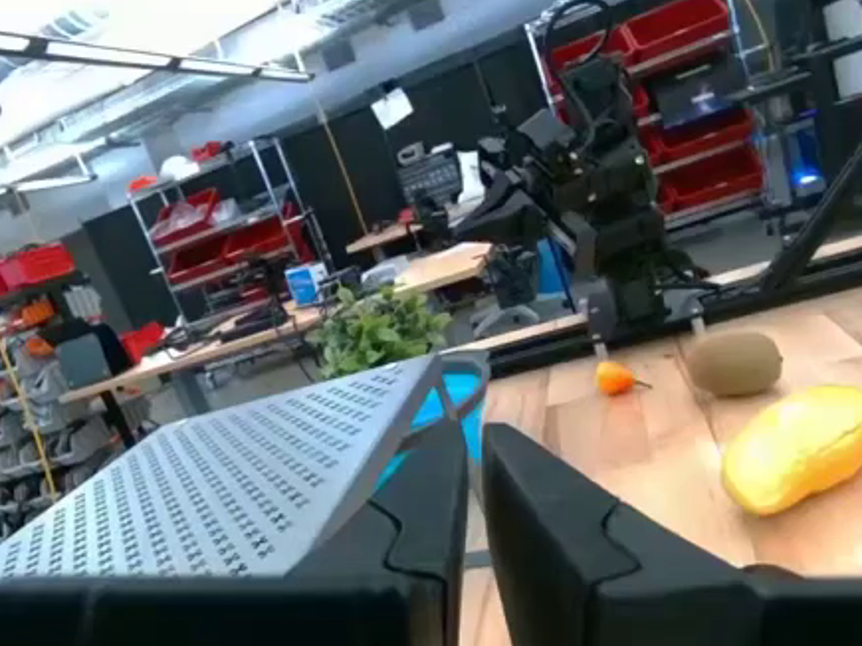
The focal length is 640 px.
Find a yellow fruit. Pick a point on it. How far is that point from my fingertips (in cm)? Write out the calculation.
Where the fingertips would meet: pixel (475, 458), depth ≈ 11.0 cm
Yellow fruit: pixel (809, 440), depth ≈ 38.0 cm
Forward = object depth − fingertip depth = 38.0 − 11.0 = 27.0 cm
Right of the fingertips ≈ 22.5 cm
Down from the fingertips ≈ 3.8 cm
Distance = √(forward² + right² + down²) = √(27.0² + 22.5² + 3.8²) = 35.4 cm
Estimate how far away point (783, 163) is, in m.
3.78
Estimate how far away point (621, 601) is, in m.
0.05
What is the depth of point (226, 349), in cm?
237.1
